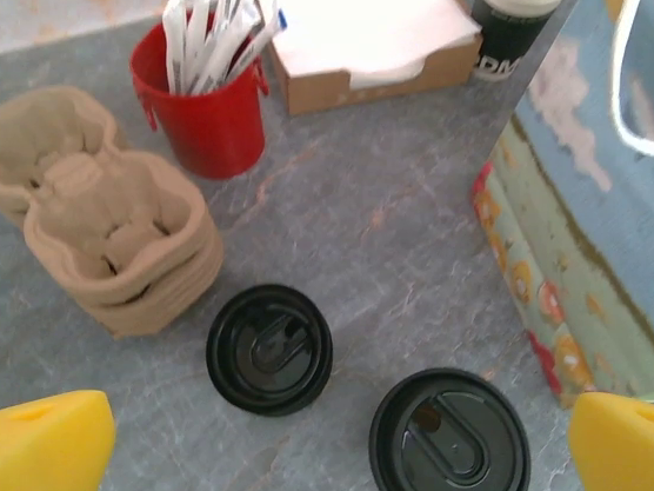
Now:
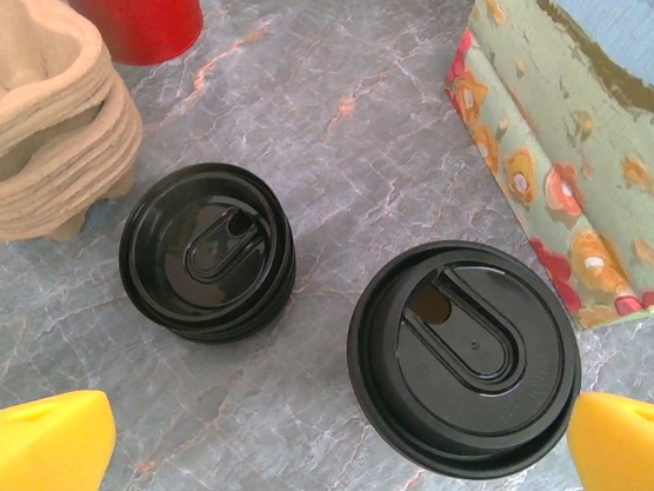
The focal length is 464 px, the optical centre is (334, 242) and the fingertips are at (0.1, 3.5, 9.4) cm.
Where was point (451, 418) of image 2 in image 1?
out of view
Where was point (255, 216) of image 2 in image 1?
[306, 324]
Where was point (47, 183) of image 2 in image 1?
[162, 302]
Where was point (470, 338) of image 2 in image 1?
[452, 444]
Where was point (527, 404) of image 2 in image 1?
out of view
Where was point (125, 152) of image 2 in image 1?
[212, 272]
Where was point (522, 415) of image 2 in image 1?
out of view
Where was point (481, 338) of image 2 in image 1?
[460, 444]
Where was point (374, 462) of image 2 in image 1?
out of view
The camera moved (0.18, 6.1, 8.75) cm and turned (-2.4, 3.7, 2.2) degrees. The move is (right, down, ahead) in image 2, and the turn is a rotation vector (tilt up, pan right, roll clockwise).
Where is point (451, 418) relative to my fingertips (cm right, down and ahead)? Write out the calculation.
In image 1: out of view, so can't triangulate
Depth by eye ≈ 15.5 cm
Right of the camera = (x - centre x) · depth / focal length = (451 - 334) · 15.5 / 464 = 3.9 cm
Down from the camera = (y - centre y) · depth / focal length = (418 - 242) · 15.5 / 464 = 5.9 cm
Offset = (right, down, depth) - fingertips = (3.9, 5.9, 15.5) - (0.1, 3.5, 9.4) = (3.8, 2.4, 6.1) cm
Between the fingers? no
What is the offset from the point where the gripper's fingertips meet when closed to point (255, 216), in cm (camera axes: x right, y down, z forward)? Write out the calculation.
In image 1: (306, 324)
Lens distortion: small
With the camera's turn undone = (306, 324) rotated by (2.4, -3.7, -2.2) degrees = (279, 306)
Shift in y = 306 - 216 = 90 px
Pixels from centre = 306 - 242 = 64 px
Depth = (focal length · move down - pixels from centre · move ahead) / shift = (464 · 6.1 - 64 · 8.75) / 90 = (2830.4 - 560) / 90 = 2270.4 / 90 = 25.2 cm
Right of the camera = (x - centre x) · depth / focal length = (255 - 334) · 25.2 / 464 = -4.3 cm
Down from the camera = (y - centre y) · depth / focal length = (216 - 242) · 25.2 / 464 = -1.4 cm
Offset = (right, down, depth) - fingertips = (-4.3, -1.4, 25.2) - (0.1, 3.5, 9.4) = (-4.4, -4.9, 15.8) cm
Between the fingers? no
